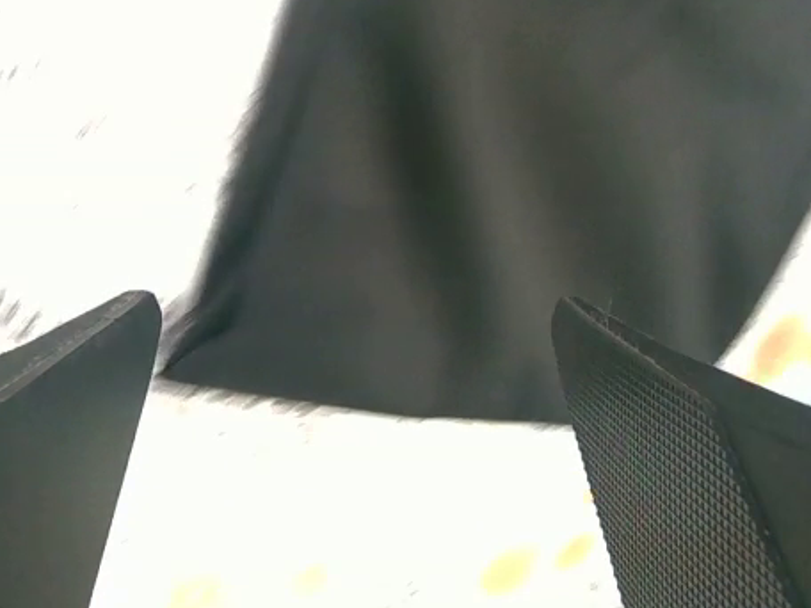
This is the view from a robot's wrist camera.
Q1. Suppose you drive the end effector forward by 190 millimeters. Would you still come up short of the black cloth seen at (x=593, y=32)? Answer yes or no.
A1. no

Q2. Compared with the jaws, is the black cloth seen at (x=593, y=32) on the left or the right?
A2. right

